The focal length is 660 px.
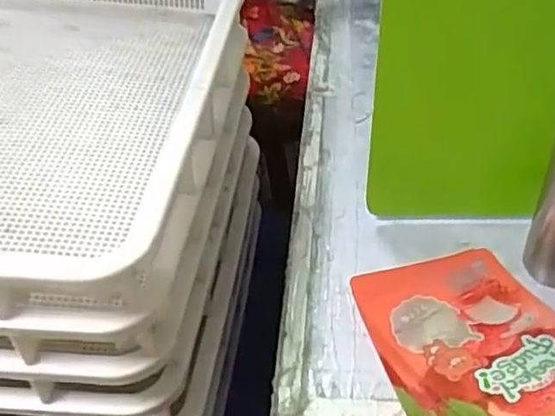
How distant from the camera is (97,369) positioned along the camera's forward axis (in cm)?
56.9

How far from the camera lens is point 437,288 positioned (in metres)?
0.667

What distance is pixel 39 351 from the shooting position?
566 mm

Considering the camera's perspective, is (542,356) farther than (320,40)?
No

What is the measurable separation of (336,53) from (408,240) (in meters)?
0.430

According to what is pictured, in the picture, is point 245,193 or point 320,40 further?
point 320,40

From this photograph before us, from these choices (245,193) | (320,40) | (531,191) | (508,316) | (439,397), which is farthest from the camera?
(320,40)

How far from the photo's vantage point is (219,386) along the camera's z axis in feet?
2.582

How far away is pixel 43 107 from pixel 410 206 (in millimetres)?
416

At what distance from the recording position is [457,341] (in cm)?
61.6

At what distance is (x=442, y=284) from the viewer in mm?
672

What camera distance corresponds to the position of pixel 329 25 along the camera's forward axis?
3.620 feet

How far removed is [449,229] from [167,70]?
0.367m

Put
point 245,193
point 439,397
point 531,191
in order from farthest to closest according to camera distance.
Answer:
1. point 245,193
2. point 531,191
3. point 439,397

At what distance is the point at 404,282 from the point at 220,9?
38.4cm

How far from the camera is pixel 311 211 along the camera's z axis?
0.804 metres

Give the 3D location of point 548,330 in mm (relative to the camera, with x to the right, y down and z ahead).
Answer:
(260, 118, 607)

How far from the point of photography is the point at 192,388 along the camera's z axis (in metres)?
0.716

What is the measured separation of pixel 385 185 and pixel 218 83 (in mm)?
228

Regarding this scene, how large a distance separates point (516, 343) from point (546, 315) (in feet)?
0.172

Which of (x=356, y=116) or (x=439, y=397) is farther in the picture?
(x=356, y=116)

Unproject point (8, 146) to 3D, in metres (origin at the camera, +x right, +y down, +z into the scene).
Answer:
(-0.248, -0.057, 0.656)

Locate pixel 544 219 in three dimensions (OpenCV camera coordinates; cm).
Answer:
(28.5, 1.2, 68.0)
